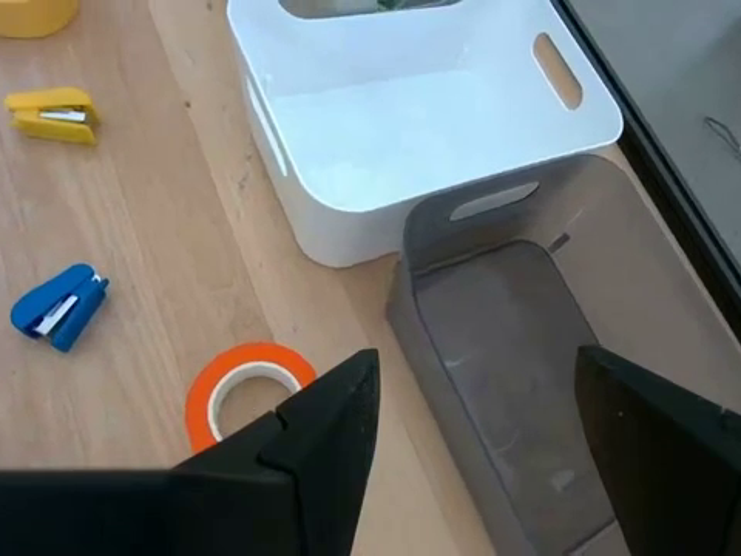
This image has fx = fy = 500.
the depth move for the orange tape roll to reach the white bin near <403, 101>, relative to the camera, is farther
toward the white bin near <403, 101>, the camera-relative depth direction for the stapler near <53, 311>: farther
Along the image's vertical axis, the white bin near <403, 101> is displaced from the orange tape roll in this direction: up.
